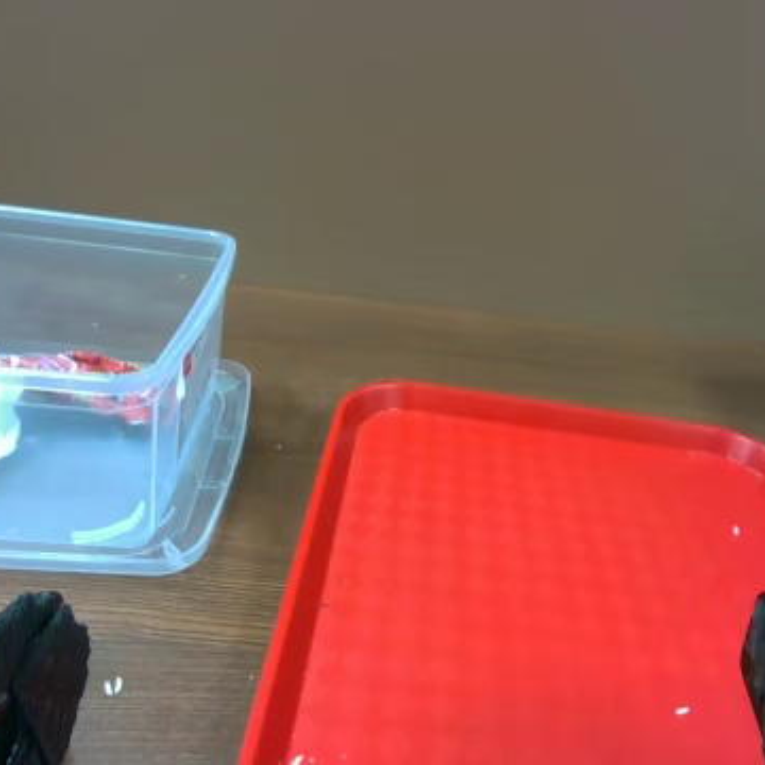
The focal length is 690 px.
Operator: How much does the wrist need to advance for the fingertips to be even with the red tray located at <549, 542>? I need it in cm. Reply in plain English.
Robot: Depth-wise, along the approach, the red tray located at <549, 542> lies in front of the fingers by 22.8 centimeters.
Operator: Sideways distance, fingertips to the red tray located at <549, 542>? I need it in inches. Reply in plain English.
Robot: Lining my fingers up with the red tray located at <549, 542> takes a sideways move of 2.9 inches to the right.
